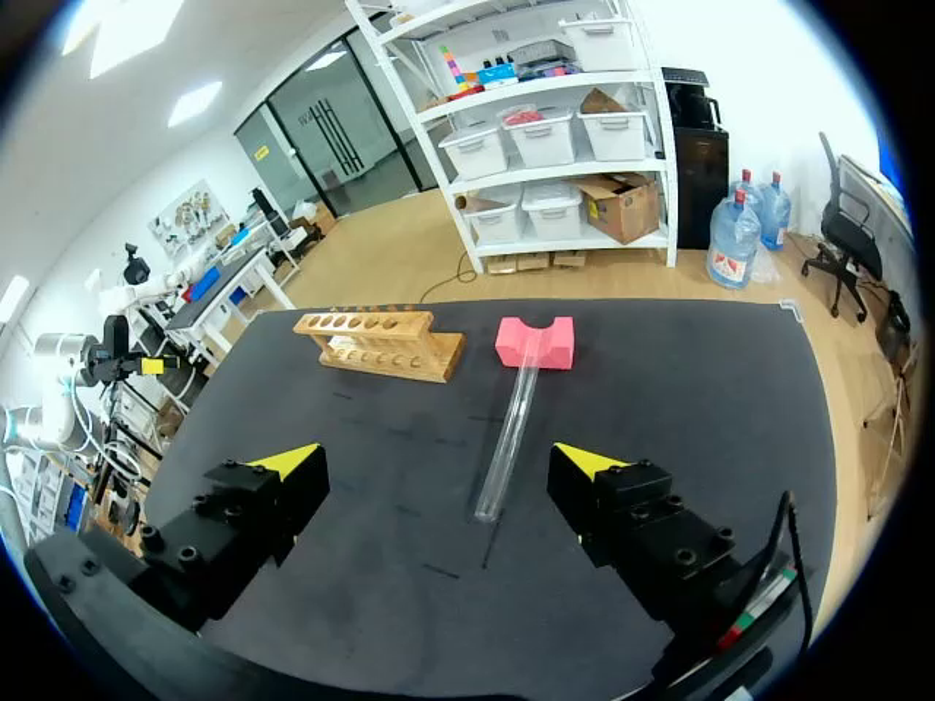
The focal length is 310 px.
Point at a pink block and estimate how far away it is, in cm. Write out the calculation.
Position in the image: (557, 339)
Endpoints: (495, 343), (573, 343)
Size in pixels = 573 - 495 = 78 px
True size ≈ 8.3 cm
Distance = focal length × true size / size in pixels = 310 × 8.3 / 78 = 33.0 cm
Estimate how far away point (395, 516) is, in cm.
27.2
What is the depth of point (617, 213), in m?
1.191
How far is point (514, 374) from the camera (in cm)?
34.0
